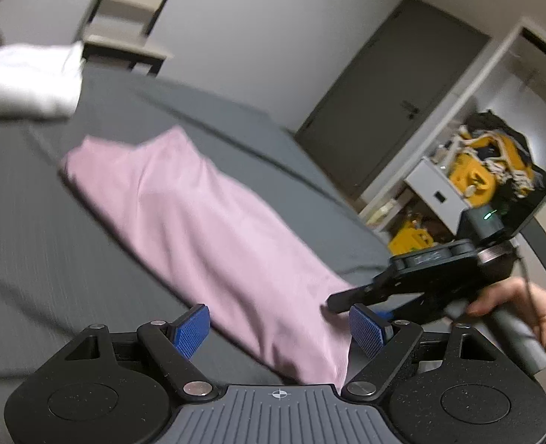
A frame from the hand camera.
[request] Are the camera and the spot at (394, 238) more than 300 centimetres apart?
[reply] No.
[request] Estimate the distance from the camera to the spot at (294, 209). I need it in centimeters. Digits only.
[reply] 36.1
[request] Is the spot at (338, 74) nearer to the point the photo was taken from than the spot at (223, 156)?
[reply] No.
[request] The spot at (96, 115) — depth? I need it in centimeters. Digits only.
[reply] 25.3
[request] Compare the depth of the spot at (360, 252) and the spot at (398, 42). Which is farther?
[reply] spot at (398, 42)
